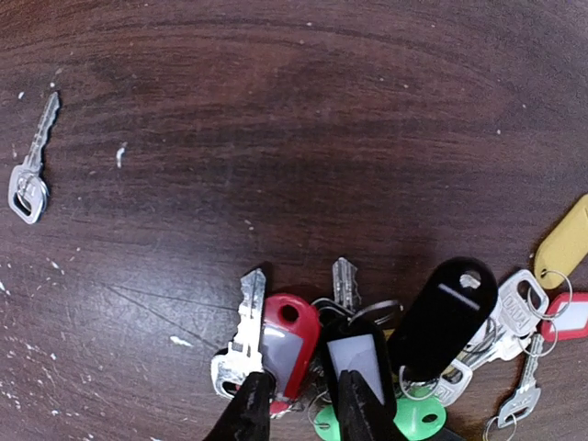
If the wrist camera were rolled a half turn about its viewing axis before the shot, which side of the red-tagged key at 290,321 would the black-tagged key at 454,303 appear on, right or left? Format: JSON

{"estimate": "left"}

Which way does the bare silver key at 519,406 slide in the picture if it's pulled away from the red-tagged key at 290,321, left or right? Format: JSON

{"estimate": "right"}

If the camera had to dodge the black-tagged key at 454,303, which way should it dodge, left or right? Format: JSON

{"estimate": "left"}

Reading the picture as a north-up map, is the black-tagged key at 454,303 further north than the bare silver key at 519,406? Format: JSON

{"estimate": "yes"}

